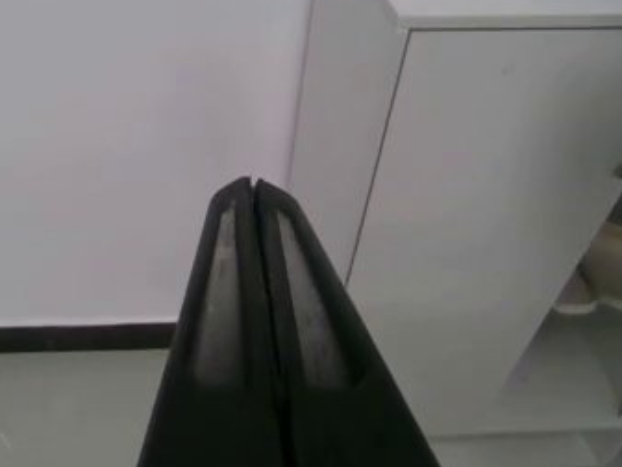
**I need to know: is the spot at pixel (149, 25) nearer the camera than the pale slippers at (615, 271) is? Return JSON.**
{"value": true}

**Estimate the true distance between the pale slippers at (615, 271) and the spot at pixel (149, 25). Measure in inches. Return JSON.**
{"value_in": 26}

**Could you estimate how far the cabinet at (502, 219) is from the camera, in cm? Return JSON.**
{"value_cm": 59}

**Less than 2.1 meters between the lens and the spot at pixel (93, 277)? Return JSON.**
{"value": true}

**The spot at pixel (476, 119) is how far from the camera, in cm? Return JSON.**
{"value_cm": 50}

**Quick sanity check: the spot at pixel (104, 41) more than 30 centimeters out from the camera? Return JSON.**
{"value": true}

